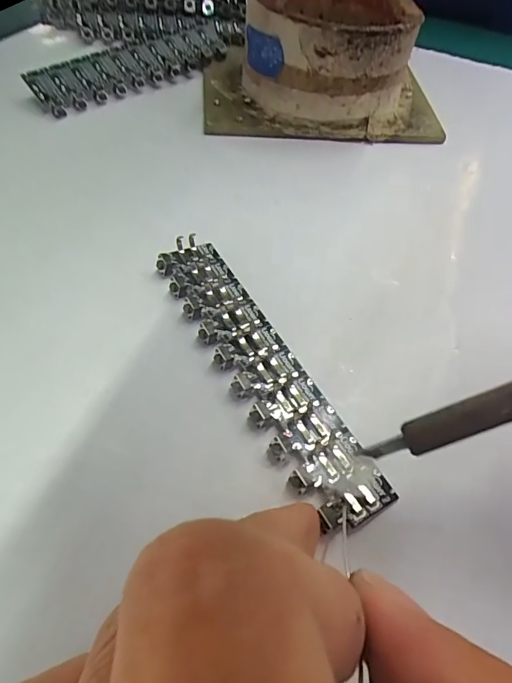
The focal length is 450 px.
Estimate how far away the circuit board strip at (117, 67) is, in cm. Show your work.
Edges: (34, 96), (242, 33)
Physical size: about 11.3 cm
Size in pixels = sqrt((242 - 34)^2 + (96 - 33)^2) = 217 px
Distance from the camera = focal length * physical size / size in pixels = 450 * 11.3 / 217 = 23.4 cm
